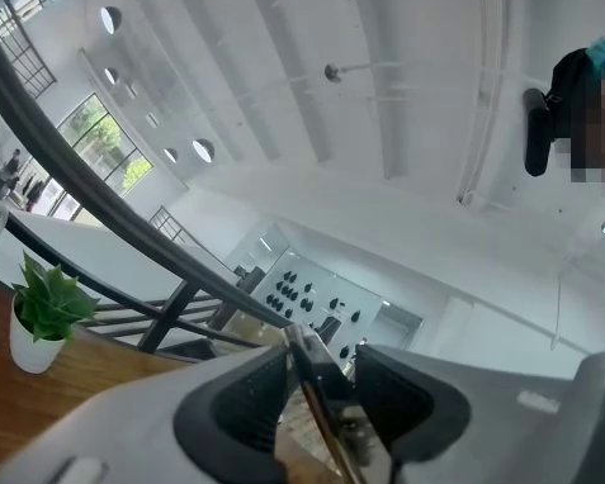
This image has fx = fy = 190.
Find the distance between pixel <265, 188> and the camera.
Answer:
12.5ft
Okay, pixel <175, 316> versus pixel <195, 202>: which one's closer to the camera?
Answer:
Pixel <175, 316>
From the camera, how far is pixel <420, 222>?
Answer:
7.1ft
Tell me if pixel <419, 205> is beyond 10ft from the camera.
Answer:
Nope
Determine the distance from pixel <151, 335> to pixel <265, 188>.
Answer:
11.7ft
please estimate depth for pixel <151, 335>
Answer:
1.8ft
